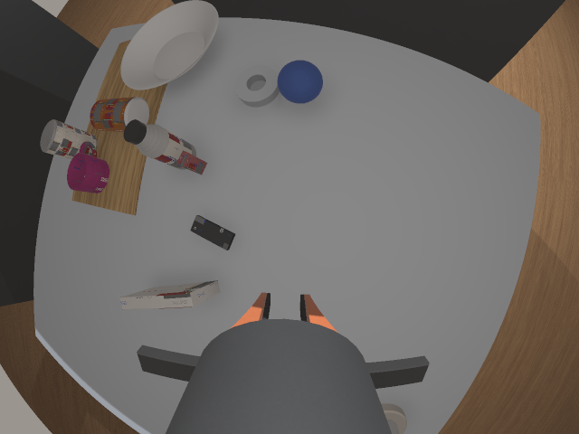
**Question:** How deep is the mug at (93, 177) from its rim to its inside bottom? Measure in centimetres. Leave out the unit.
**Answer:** 5

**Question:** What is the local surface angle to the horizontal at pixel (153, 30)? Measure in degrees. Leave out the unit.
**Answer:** 48

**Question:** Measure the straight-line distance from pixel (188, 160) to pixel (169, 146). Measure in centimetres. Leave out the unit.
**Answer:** 3

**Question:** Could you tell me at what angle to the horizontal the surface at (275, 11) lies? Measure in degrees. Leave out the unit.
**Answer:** 90

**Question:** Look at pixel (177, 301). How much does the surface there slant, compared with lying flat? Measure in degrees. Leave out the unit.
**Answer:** 0

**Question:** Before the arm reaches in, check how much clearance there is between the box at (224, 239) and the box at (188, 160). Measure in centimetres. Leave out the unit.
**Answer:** 6

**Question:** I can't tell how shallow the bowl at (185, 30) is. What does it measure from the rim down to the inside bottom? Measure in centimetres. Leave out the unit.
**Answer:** 5

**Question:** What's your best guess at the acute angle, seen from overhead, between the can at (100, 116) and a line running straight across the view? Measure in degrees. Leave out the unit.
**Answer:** 13

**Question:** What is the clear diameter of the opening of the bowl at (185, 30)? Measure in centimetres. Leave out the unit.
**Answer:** 21

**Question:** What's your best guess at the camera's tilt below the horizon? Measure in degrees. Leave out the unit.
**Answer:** 81

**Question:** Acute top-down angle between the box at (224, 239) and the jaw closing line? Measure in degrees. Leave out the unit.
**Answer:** 22

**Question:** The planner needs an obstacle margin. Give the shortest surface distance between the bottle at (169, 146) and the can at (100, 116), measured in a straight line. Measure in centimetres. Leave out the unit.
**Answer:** 9

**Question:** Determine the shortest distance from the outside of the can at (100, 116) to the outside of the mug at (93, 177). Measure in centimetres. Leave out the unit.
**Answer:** 3

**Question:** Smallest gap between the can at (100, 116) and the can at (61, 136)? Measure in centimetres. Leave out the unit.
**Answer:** 3

